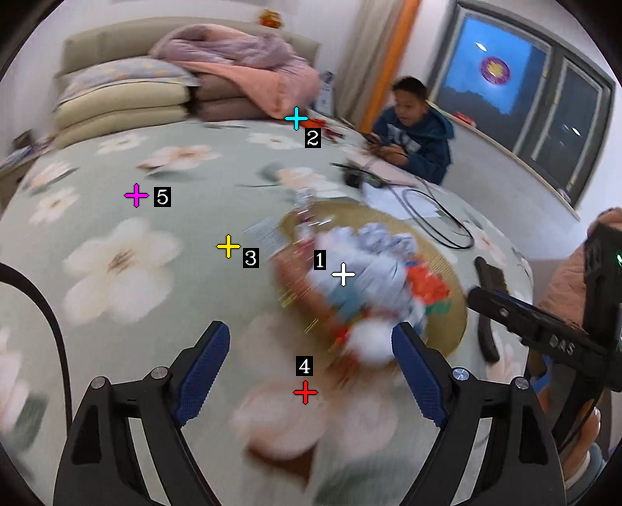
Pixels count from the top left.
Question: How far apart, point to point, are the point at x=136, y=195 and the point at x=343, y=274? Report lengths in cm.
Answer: 41

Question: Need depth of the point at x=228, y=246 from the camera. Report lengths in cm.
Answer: 33

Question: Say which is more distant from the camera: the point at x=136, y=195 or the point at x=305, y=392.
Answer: point at x=136, y=195

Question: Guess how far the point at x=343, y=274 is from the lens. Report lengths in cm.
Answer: 23

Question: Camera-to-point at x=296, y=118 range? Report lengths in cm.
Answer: 108

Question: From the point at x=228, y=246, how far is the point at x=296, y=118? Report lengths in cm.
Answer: 103

